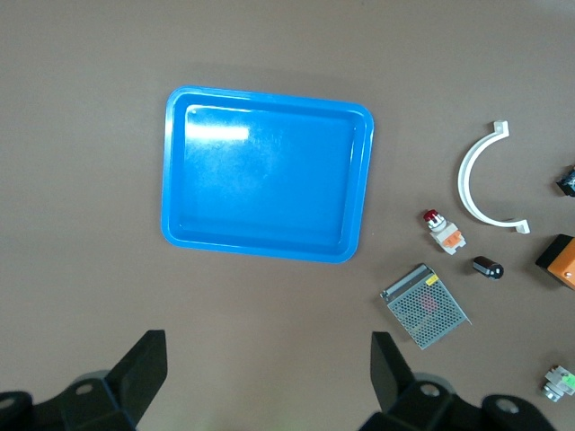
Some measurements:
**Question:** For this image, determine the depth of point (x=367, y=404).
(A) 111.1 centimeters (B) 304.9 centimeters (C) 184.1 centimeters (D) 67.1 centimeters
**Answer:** (D) 67.1 centimeters

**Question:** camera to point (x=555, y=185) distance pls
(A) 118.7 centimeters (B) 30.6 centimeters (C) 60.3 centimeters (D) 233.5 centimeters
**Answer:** (C) 60.3 centimeters

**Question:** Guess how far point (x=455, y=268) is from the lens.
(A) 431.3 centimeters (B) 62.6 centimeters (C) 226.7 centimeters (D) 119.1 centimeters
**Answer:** (B) 62.6 centimeters

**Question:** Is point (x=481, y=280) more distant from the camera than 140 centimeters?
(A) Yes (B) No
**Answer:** (B) No

